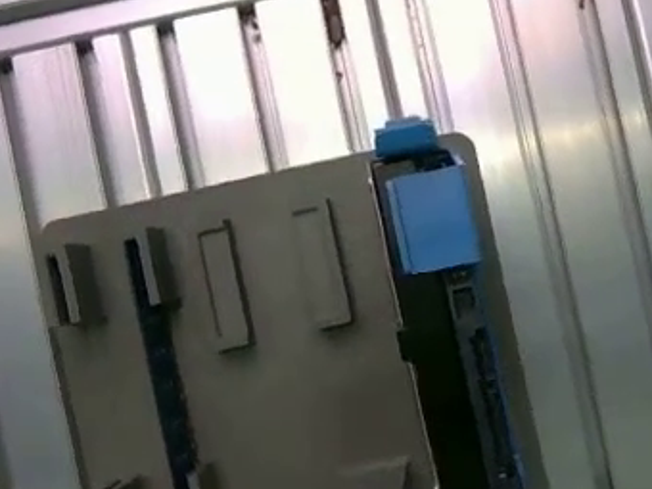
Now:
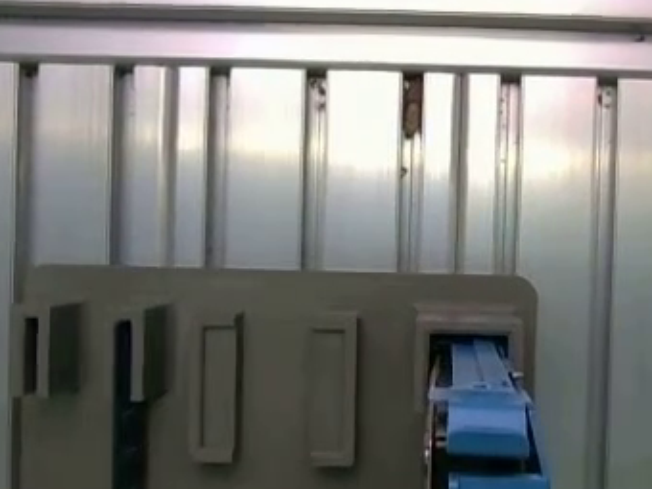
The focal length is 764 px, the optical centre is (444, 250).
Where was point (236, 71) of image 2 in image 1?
[178, 23]
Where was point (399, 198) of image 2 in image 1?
[341, 97]
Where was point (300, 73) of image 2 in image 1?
[232, 12]
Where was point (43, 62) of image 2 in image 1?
[14, 55]
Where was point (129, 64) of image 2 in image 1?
[87, 39]
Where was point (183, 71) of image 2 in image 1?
[133, 34]
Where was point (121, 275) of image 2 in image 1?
[119, 213]
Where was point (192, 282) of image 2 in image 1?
[181, 204]
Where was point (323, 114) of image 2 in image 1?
[260, 43]
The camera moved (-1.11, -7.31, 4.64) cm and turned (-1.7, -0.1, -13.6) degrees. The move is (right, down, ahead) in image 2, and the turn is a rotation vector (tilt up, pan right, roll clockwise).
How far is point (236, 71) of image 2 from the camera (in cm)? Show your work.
In image 1: (178, 23)
Lens distortion: small
Without the rotation = (178, 23) rotated by (1.7, 0.1, 13.6) degrees = (241, -58)
Disparity in y = -58 − 71 = -129 px
Pixels from centre = -58 − 250 = -308 px
Depth = (focal length × move down − pixels from centre × move ahead) ÷ disparity = (764 × (-7.31) − (-308) × 4.64) ÷ (-129) = (-5584.84 − (-1429.12)) ÷ (-129) = -4155.72 ÷ (-129) = 32.2 cm
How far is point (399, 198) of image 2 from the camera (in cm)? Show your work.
In image 1: (341, 97)
Lens distortion: small
Without the rotation = (341, 97) rotated by (1.7, 0.1, 13.6) degrees = (383, 54)
Disparity in y = 54 − 198 = -144 px
Pixels from centre = 54 − 250 = -196 px
Depth = (focal length × move down − pixels from centre × move ahead) ÷ disparity = (764 × (-7.31) − (-196) × 4.64) ÷ (-144) = (-5584.84 − (-909.44)) ÷ (-144) = -4675.4 ÷ (-144) = 32.5 cm
